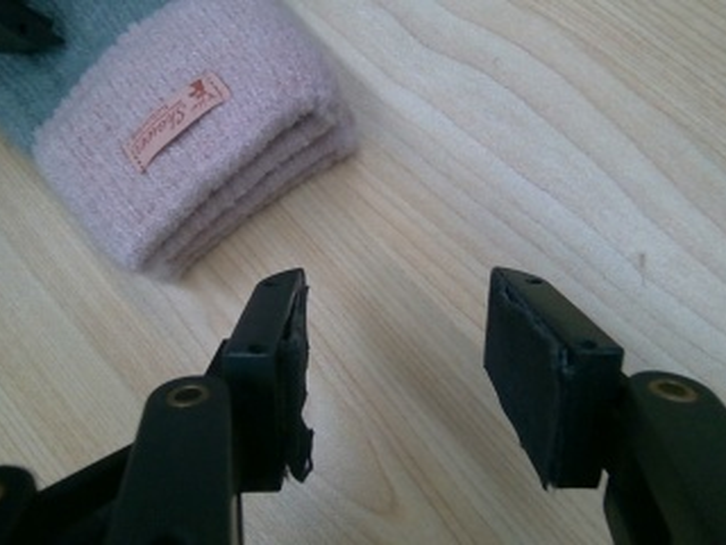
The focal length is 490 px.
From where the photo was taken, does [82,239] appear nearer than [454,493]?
No

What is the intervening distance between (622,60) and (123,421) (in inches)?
7.58

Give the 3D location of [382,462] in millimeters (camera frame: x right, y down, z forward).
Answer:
(6, 56, 145)

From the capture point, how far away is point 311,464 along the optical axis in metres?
0.142

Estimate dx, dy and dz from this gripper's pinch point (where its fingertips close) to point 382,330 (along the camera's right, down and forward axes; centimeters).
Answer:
(-0.1, 1.1, 3.7)

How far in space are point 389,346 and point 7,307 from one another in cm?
12.7

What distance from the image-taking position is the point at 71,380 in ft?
0.513

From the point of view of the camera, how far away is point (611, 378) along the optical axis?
0.070 m

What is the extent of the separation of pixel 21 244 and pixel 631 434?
18.4cm

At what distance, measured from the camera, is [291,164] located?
0.144m

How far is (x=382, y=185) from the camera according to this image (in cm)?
15.6

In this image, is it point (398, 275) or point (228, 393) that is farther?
point (398, 275)

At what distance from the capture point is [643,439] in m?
0.062

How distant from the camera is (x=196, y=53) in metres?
0.130

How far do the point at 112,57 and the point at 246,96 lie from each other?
0.140 feet

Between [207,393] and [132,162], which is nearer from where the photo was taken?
[207,393]

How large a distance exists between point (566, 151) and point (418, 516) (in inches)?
4.63

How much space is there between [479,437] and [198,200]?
103 millimetres

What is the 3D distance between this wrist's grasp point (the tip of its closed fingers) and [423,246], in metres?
0.043

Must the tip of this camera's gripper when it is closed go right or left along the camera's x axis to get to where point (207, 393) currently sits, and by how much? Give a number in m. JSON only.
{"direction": "left", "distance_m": 0.028}

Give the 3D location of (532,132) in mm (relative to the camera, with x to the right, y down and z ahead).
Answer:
(52, -43, 153)

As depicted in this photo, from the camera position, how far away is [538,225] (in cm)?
15.0

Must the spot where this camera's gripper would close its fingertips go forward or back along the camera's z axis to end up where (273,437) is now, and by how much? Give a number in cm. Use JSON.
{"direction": "back", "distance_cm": 4.0}

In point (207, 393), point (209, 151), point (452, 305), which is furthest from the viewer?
point (452, 305)

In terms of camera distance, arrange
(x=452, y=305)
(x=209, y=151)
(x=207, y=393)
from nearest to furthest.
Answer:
(x=207, y=393), (x=209, y=151), (x=452, y=305)

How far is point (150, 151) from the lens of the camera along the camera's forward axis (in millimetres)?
127

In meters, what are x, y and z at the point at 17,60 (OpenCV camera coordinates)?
(-0.118, -0.072, 0.164)
